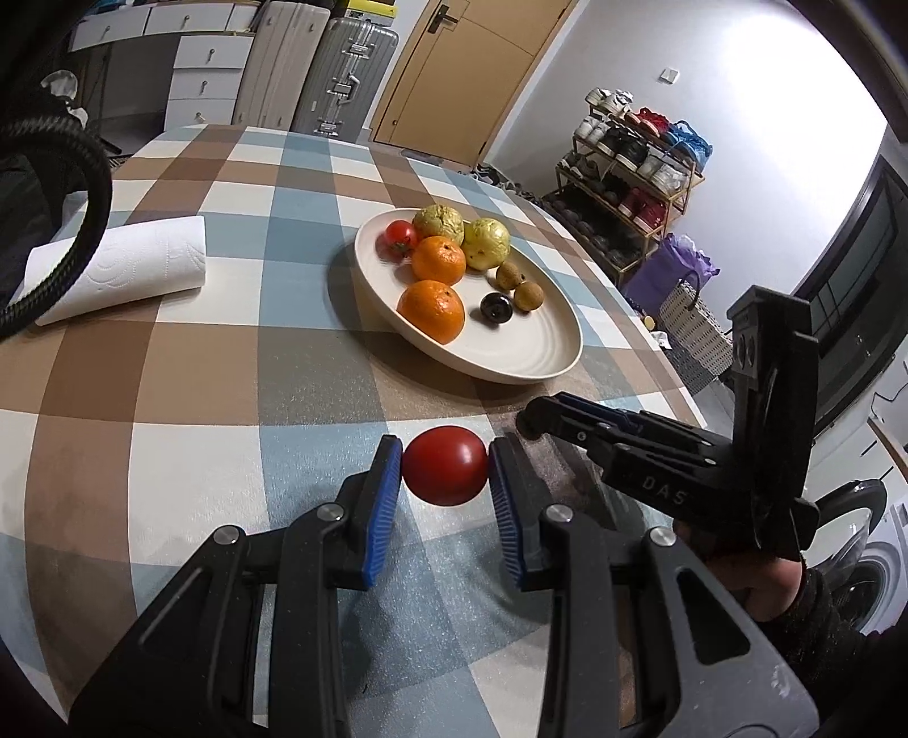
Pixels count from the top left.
With a horizontal ruler's zero at the left edge of the photo, which has the larger reading, the orange near (430, 303) or the white roll? Return JSON.
=> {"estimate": "the orange"}
Is the white roll's pixel column index in the image higher than the orange near (430, 303)'s? Return JSON.
=> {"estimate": "no"}
